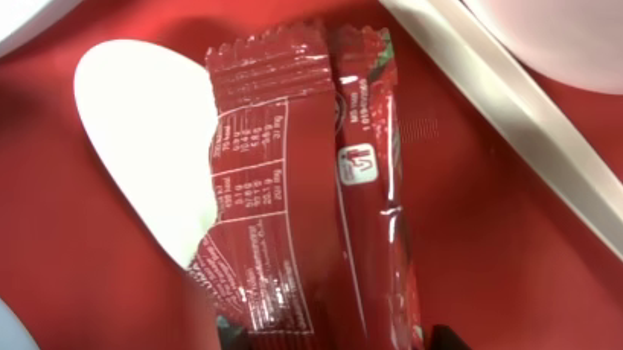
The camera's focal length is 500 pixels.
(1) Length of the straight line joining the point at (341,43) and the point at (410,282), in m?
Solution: around 0.040 m
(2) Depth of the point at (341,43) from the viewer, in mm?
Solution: around 79 mm
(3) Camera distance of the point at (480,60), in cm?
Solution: around 8.8 cm
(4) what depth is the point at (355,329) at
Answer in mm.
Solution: around 75 mm
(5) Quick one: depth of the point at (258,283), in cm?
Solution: around 7.8 cm
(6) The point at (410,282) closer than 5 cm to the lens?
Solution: no
